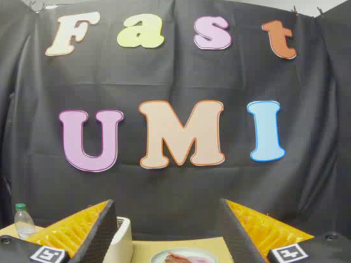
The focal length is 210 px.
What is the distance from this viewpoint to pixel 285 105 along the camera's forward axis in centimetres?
92.9

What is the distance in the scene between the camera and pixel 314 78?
0.93 m

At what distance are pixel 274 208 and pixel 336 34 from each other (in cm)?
117.4

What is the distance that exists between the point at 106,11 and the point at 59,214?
4.253 feet

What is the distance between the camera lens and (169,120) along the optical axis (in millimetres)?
907

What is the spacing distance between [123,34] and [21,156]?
0.90 m

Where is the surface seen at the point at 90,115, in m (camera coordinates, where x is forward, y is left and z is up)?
(0.903, 0.386, 0.079)

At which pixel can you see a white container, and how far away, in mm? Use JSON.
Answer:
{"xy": [117, 256], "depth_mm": 450}

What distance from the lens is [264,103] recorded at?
92.4 centimetres

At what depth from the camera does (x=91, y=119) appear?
90.1 centimetres

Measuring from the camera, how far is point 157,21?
3.312 feet

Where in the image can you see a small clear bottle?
(24,220)

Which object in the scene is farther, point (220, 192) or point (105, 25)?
point (105, 25)

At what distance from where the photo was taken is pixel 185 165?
0.88 metres

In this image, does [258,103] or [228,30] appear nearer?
[258,103]

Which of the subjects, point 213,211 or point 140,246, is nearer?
point 140,246

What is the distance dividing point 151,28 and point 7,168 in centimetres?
114.8

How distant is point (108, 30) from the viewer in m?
0.98

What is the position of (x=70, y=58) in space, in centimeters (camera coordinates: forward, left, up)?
(95.0, 55.7, 43.4)
